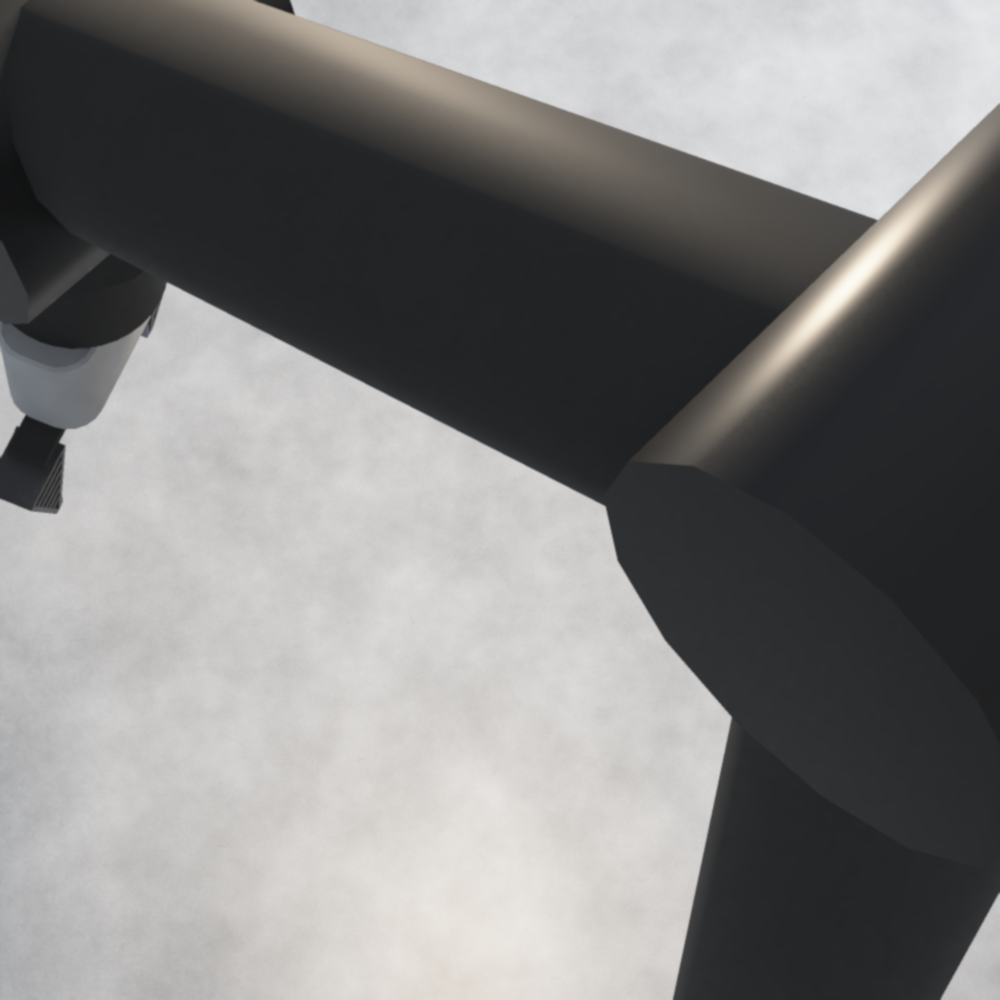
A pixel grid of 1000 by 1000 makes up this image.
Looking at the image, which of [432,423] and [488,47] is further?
[488,47]

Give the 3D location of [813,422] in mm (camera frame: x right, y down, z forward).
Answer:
(58, -14, 483)

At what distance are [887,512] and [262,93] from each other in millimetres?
258

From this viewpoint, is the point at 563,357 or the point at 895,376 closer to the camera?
the point at 895,376

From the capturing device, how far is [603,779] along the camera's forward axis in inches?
52.46

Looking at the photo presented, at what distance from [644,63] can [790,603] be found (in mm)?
1066

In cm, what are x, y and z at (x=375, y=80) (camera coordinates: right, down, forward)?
(-3.1, -10.4, 64.9)

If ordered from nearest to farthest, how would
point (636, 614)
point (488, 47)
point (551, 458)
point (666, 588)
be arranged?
1. point (666, 588)
2. point (551, 458)
3. point (636, 614)
4. point (488, 47)

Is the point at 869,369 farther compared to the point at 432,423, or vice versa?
the point at 432,423

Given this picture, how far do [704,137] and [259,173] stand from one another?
0.878 meters

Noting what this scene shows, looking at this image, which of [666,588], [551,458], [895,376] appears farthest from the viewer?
[551,458]

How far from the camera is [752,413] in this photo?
48.9 centimetres

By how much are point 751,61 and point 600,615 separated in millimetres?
364

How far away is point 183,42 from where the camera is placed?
2.294ft

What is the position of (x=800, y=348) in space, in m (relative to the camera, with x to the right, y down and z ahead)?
(0.057, -0.029, 0.500)

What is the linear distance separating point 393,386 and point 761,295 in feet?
0.438

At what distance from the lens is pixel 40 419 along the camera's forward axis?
0.951 m

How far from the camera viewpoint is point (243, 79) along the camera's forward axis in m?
0.674

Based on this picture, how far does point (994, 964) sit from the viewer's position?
50.77 inches

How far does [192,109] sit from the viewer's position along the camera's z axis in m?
0.680

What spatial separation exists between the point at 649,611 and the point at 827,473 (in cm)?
9.2

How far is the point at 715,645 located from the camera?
541 millimetres

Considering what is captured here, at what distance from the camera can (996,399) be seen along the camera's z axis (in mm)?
479
